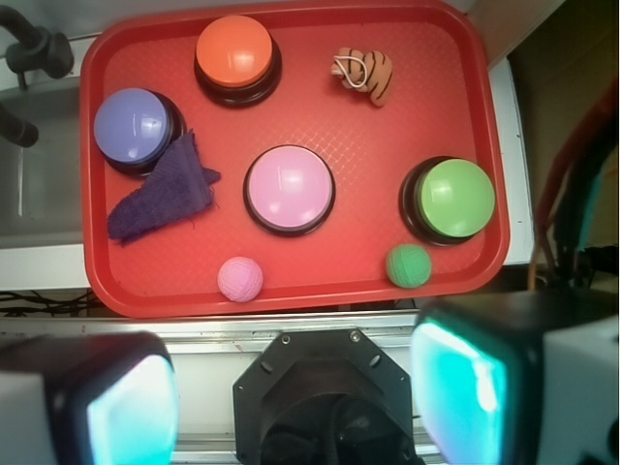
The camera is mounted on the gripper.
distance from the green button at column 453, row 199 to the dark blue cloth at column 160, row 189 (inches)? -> Around 10.6 in
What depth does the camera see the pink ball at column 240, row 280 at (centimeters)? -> Around 28.4 cm
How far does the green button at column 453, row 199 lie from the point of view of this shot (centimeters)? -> Around 28.1 cm
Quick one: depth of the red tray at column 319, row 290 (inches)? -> Around 12.0 in
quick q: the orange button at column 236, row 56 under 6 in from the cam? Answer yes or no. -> No
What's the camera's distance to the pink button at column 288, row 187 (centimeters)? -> Around 28.3 cm
